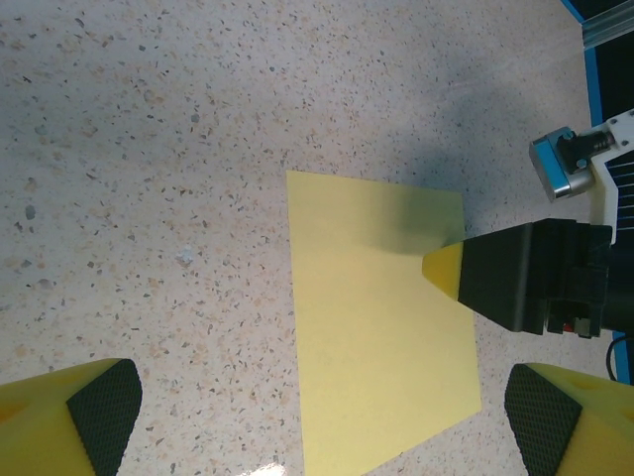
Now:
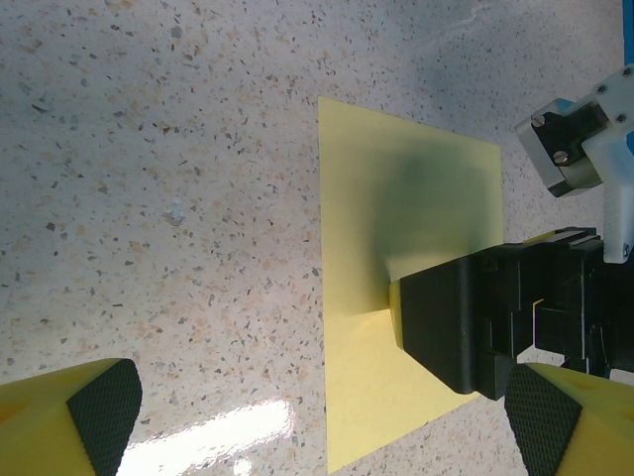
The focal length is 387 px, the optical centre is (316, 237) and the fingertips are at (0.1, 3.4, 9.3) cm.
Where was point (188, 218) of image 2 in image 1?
[195, 261]
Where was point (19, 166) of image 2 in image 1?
[72, 218]
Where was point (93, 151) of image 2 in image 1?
[126, 207]
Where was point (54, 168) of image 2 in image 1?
[97, 220]
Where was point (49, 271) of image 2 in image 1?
[86, 299]
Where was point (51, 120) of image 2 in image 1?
[98, 185]
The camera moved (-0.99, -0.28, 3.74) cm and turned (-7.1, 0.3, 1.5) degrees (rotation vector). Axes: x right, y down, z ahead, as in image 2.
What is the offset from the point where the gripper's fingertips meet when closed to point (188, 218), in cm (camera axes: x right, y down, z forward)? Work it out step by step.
Same point in image 1: (195, 261)
Lens distortion: small
Corrected for the turn = (195, 261) rotated by (7.1, -0.3, -1.5) degrees = (193, 216)
Disparity in x = 193 − 188 = 5 px, too small to triangulate
Depth ≈ 15.1 cm
Right of the camera = (x − centre x) × depth ÷ focal length = (188 − 316) × 15.1 ÷ 387 = -5.0 cm
Down from the camera = (y − centre y) × depth ÷ focal length = (218 − 237) × 15.1 ÷ 387 = -0.7 cm
From the fingertips = (right, down, depth) − fingertips = (-5.0, -0.7, 15.1) − (0.1, 3.4, 9.3) = (-5.1, -4.1, 5.8) cm
Is that point where the fingertips would close? no
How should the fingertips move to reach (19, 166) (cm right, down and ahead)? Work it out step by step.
Same point in image 1: (72, 218)
Lens distortion: small
Corrected for the turn = (72, 218) rotated by (7.1, -0.3, -1.5) degrees = (65, 176)
Disparity in x = 65 − 19 = 46 px
Pixels from centre = 65 − 316 = -251 px
Depth = (focal length × move right − pixels from centre × move ahead) ÷ disparity = (387 × (-0.99) − (-251) × 3.74) ÷ 46 = (-383.13 − (-938.74)) ÷ 46 = 555.61 ÷ 46 = 12.1 cm
Right of the camera = (x − centre x) × depth ÷ focal length = (19 − 316) × 12.1 ÷ 387 = -9.3 cm
Down from the camera = (y − centre y) × depth ÷ focal length = (166 − 237) × 12.1 ÷ 387 = -2.2 cm
From the fingertips = (right, down, depth) − fingertips = (-9.3, -2.2, 12.1) − (0.1, 3.4, 9.3) = (-9.4, -5.6, 2.8) cm
Is that point where the fingertips would close? no
